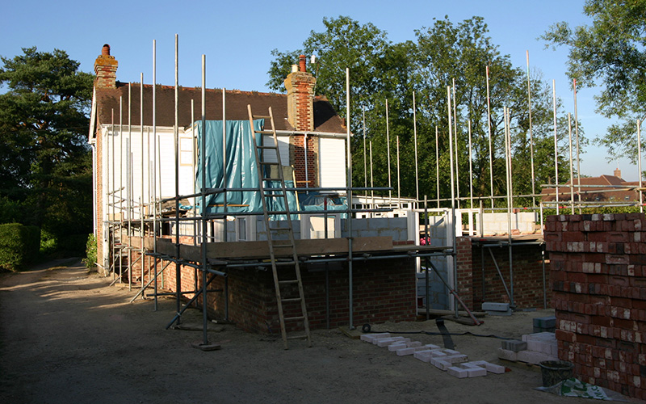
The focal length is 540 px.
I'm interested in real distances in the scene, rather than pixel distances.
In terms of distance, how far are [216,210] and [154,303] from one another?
442cm

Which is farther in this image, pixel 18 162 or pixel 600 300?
pixel 18 162

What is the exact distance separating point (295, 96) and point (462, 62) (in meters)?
17.7

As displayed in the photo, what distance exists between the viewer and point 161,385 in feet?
21.8

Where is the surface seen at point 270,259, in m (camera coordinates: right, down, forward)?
(-0.83, 0.92, 8.63)

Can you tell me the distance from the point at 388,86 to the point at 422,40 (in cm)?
463

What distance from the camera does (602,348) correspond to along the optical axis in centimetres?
622

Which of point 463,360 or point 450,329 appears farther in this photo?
point 450,329

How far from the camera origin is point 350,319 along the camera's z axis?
9555 millimetres

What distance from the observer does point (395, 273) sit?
10367 mm

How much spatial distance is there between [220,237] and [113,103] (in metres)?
12.3

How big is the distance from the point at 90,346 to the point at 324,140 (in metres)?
14.5

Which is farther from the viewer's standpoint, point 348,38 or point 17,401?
point 348,38

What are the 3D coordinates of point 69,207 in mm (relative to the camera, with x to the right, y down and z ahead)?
(-16875, 349, 35938)

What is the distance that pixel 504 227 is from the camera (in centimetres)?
1435

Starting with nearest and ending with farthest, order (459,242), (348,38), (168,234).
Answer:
(459,242) → (168,234) → (348,38)

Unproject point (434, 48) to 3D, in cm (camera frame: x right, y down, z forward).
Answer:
(746, -1026, 3606)

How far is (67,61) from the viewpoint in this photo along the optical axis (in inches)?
1596

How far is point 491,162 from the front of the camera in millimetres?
16125

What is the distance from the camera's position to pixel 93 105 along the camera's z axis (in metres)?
24.0

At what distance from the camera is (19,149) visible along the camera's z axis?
35.8 metres

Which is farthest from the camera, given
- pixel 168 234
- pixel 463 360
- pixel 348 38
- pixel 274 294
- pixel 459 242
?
pixel 348 38

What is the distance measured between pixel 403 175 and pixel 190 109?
12.5 meters
